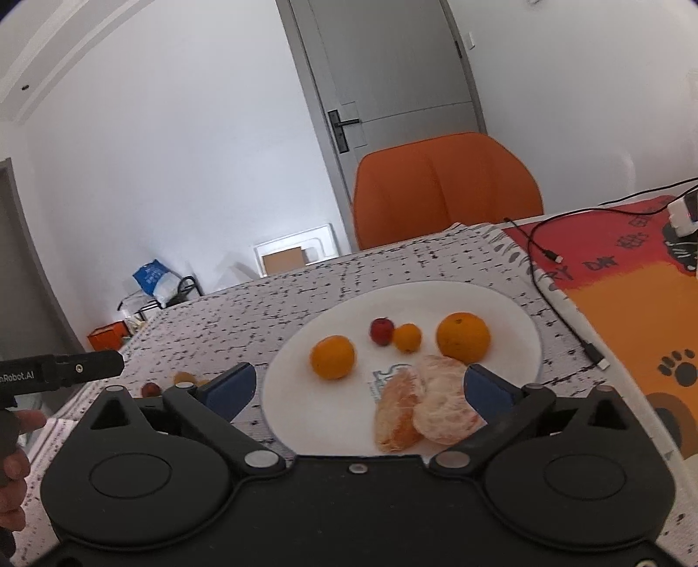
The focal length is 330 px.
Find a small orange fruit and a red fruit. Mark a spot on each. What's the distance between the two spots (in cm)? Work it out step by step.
Small orange fruit: at (407, 337), depth ≈ 26.8 cm
Red fruit: at (382, 330), depth ≈ 28.9 cm
Offset across the image ≈ 1.9 cm
Depth offset = 28.9 - 26.8 = 2.1 cm
Total distance = √(offset across the image² + depth offset²) = √(1.9² + 2.1²) = 2.8 cm
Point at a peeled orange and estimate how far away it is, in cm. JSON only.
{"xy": [441, 410], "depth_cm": 17.3}
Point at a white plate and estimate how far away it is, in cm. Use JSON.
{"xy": [514, 314], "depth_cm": 22.7}
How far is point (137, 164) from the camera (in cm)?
158.1
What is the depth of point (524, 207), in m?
0.697
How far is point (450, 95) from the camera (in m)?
1.457
